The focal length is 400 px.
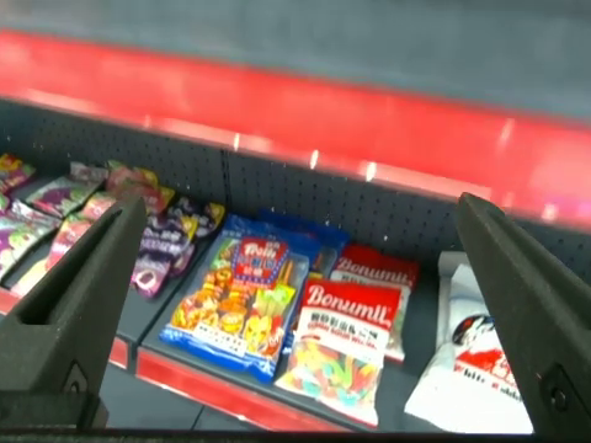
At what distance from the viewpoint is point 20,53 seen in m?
0.236

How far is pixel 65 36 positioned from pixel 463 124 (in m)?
0.218

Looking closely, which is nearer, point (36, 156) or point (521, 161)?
point (521, 161)

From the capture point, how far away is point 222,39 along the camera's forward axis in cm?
21.3

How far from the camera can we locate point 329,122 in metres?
0.195

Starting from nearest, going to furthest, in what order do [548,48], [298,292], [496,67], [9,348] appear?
[9,348] < [496,67] < [548,48] < [298,292]

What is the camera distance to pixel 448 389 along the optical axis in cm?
48.8

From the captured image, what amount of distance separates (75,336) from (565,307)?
0.318 feet

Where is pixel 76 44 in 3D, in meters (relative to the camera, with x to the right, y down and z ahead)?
(-0.124, -0.101, 0.222)

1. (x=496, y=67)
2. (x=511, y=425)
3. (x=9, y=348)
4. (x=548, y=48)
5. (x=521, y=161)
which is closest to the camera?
(x=9, y=348)

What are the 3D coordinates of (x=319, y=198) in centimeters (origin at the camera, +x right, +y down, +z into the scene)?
(3.7, -3.7, 66.9)

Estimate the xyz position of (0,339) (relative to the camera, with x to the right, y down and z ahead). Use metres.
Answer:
(-0.053, 0.021, 0.069)

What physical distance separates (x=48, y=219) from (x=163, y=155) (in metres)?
0.234

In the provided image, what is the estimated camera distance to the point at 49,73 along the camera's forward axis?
0.234 m

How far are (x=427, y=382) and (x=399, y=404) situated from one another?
4.3cm

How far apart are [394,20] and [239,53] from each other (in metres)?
0.113

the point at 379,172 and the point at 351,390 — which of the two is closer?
the point at 379,172

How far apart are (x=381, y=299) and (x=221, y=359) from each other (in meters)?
0.226

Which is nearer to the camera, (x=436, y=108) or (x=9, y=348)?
(x=9, y=348)

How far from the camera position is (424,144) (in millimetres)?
187

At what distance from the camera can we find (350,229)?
690 mm

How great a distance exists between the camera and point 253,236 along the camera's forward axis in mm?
644

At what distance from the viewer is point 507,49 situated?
0.226 meters
